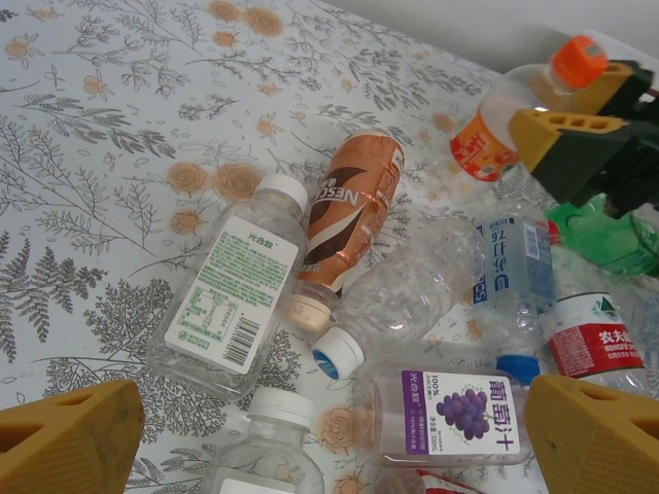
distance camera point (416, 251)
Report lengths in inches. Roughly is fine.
12in
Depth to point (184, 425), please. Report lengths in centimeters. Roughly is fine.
25cm
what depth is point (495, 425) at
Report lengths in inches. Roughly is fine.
11in
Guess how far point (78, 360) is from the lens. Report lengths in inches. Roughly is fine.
10in
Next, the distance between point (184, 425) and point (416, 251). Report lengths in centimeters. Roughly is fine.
20cm
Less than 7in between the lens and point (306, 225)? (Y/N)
N
